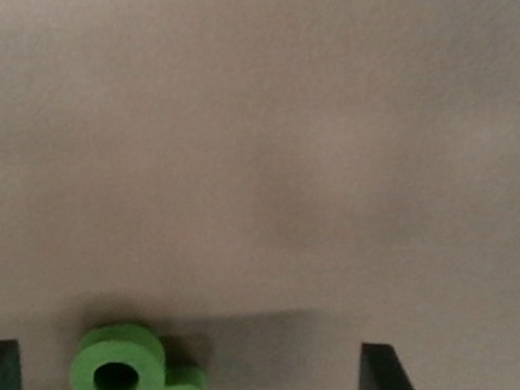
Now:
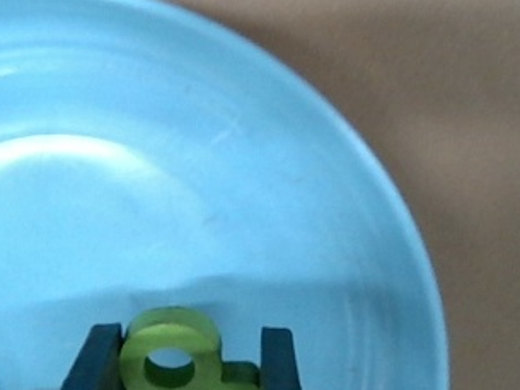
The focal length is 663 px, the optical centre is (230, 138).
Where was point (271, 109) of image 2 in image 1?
out of view
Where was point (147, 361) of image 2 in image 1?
moved
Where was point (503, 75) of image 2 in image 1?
out of view
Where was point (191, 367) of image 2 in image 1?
moved
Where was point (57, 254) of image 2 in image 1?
out of view
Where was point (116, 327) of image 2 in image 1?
on the gripper
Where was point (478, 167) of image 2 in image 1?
out of view
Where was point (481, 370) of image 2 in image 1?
out of view
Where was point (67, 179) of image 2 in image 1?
out of view
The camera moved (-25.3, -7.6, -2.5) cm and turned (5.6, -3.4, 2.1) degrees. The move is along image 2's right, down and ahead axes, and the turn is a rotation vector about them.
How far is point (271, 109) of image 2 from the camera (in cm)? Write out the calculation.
Same point in image 1: out of view, so can't triangulate
Depth by eye ≈ 16.2 cm
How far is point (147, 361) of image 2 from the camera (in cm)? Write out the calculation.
Same point in image 1: it moved, so can't triangulate
Depth by eye ≈ 15.3 cm
